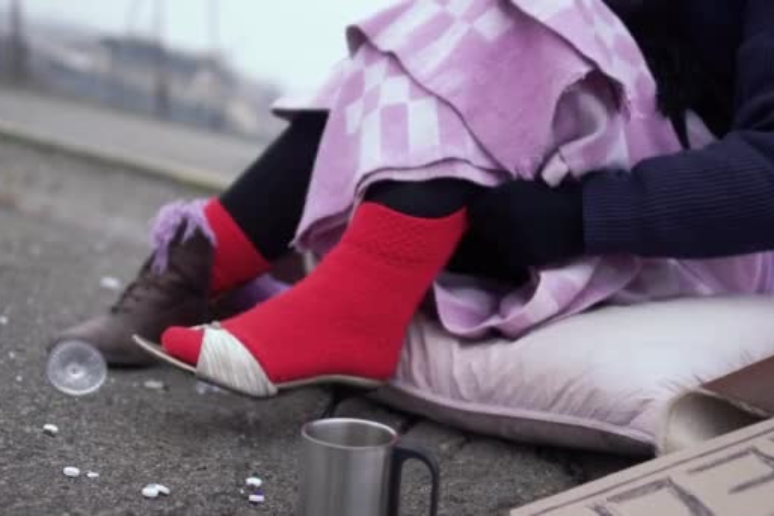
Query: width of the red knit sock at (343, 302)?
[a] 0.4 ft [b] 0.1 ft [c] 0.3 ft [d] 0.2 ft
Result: a
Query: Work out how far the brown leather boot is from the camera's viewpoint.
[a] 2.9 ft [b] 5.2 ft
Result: b
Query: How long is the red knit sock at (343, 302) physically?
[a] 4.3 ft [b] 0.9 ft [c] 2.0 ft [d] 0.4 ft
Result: b
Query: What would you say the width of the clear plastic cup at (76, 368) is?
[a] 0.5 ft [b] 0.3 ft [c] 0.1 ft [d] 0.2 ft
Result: d
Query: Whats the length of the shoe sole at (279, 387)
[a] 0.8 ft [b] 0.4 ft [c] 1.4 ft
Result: a
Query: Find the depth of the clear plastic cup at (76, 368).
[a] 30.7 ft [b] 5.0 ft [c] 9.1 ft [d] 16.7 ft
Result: b
